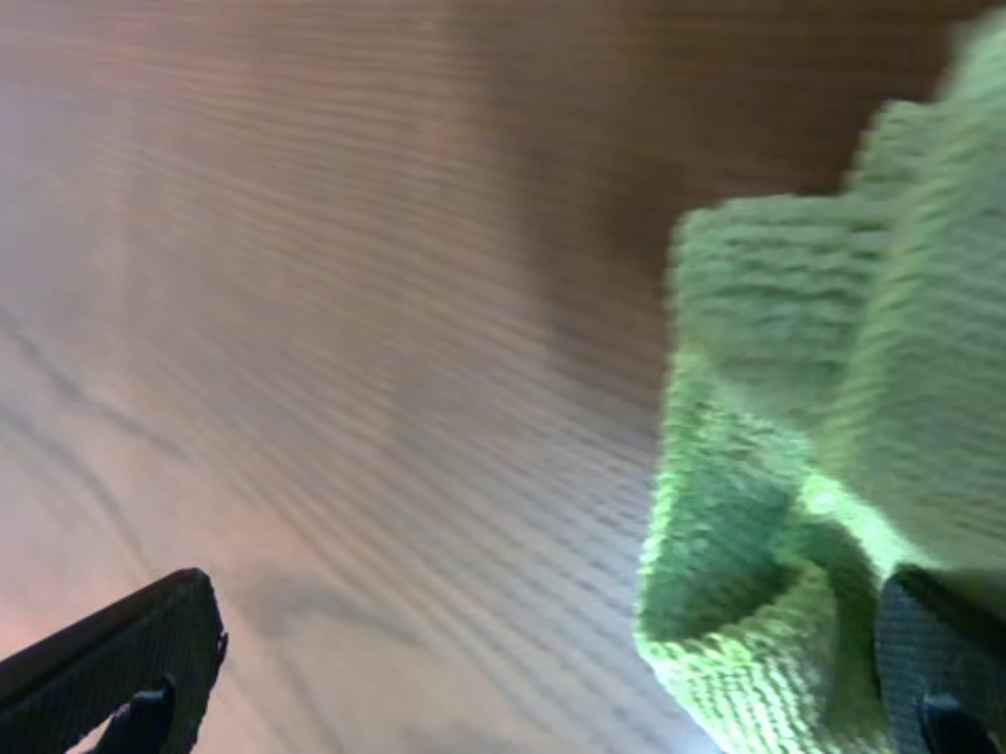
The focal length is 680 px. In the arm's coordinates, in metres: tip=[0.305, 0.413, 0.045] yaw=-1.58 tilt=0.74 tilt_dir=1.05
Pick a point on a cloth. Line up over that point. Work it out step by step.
Cloth: pixel (944, 386)
Spot straight below the gripper: (623, 575)
Offset right in the picture ≈ 0.044 m
Offset up in the picture ≈ 0.034 m
Picture right, in the arm's axes = (cos(yaw), sin(yaw)) = (cos(-1.58), sin(-1.58)) = (-0.009, -1.000)
Picture up, in the arm's axes = (-sin(yaw), cos(yaw)) = (1.000, -0.009)
Move = offset right * picture right + offset up * picture up = 0.044 * (-0.009, -1.000) + 0.034 * (1.000, -0.009) = (0.034, -0.044) m
Goal = tip + move = (0.305, 0.413) + (0.034, -0.044) = (0.339, 0.369) m
Length of the move = sqrt(0.034^2 + (-0.044)^2) = 0.056 m
Already lined up (within 0.02 m)? 0.056 >= 0.02, so no
